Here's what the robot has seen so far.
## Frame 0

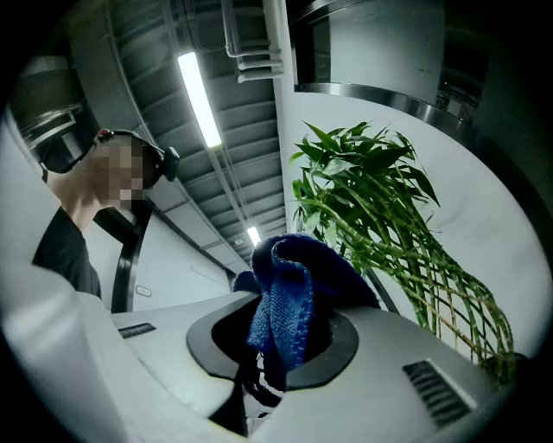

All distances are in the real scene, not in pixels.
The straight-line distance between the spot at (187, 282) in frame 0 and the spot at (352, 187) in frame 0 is 11.6 feet.
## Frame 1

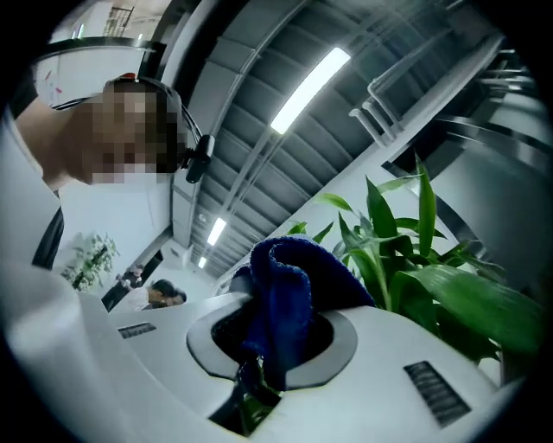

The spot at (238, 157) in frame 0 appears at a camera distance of 7.6 feet.
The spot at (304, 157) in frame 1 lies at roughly 6.4 feet from the camera.
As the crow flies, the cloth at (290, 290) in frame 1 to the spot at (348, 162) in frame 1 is 7.6 feet.
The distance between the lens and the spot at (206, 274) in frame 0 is 11.8 feet.
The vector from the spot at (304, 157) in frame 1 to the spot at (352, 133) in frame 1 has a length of 2.7 feet.
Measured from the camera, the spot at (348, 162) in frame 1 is 6.0 feet away.
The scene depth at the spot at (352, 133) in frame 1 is 5.1 feet.
